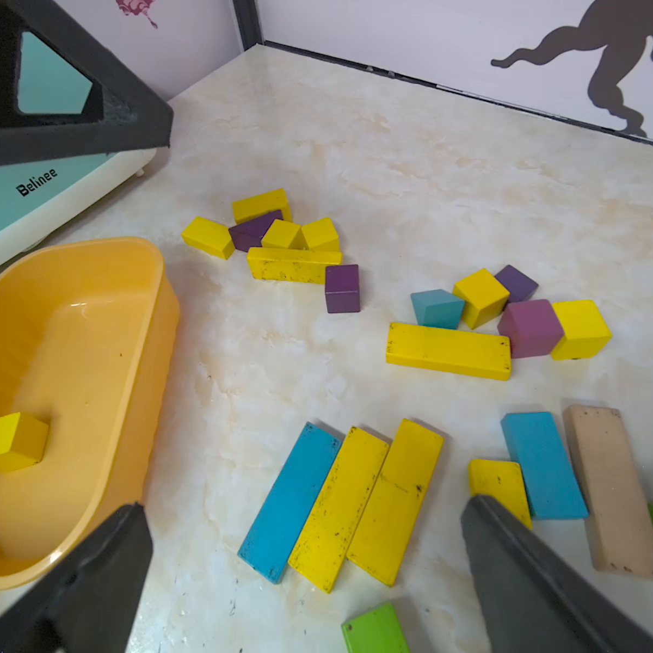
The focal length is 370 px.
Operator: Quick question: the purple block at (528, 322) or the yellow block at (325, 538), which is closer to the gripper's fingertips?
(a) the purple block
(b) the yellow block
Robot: b
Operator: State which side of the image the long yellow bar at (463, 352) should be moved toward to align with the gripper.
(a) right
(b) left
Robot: b
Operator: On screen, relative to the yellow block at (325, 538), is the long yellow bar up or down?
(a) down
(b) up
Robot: b
